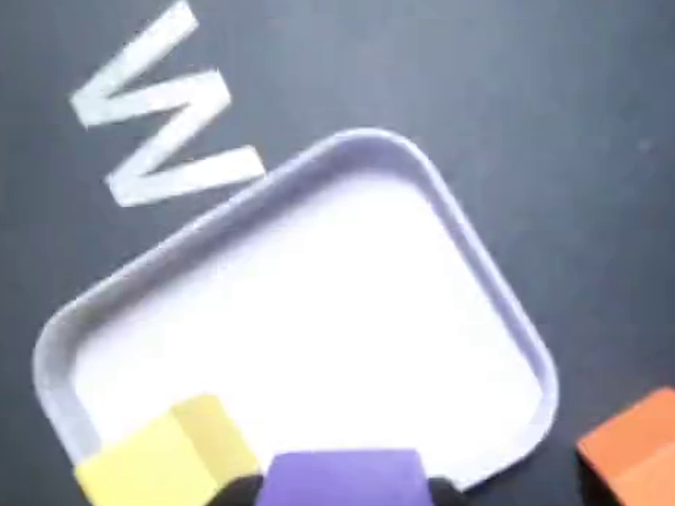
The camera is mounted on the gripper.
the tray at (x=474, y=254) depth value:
136 millimeters.
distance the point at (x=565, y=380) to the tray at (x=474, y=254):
45 millimeters.
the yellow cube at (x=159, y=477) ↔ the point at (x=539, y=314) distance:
108 millimeters.
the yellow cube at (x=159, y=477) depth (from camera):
122 millimeters.
